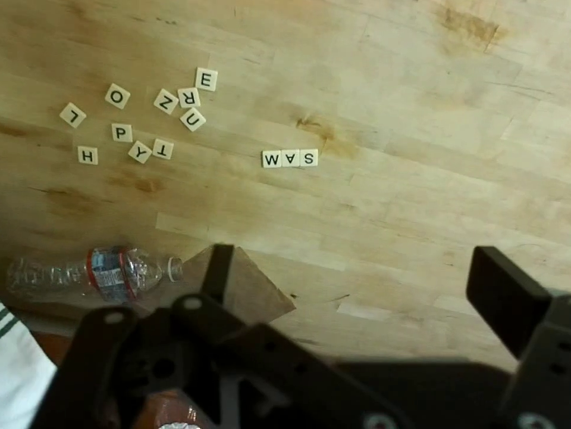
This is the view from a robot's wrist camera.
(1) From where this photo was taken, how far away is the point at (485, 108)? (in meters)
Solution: 0.424
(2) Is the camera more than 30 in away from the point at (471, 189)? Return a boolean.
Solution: False
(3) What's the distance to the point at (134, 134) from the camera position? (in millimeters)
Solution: 432
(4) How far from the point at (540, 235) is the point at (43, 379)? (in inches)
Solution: 21.4
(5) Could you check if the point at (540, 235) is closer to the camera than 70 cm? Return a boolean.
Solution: True
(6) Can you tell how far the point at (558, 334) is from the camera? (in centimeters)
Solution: 9.7
